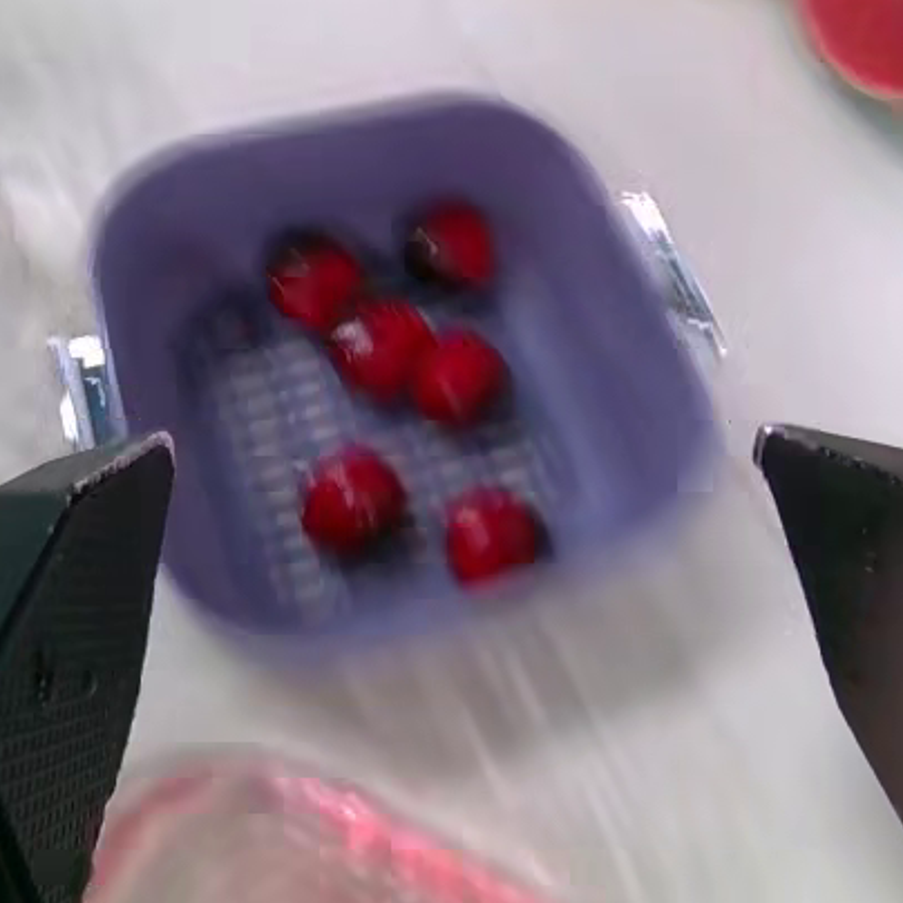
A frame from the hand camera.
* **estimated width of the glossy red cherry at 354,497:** 3.1 cm
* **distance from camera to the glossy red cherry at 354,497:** 25.2 cm
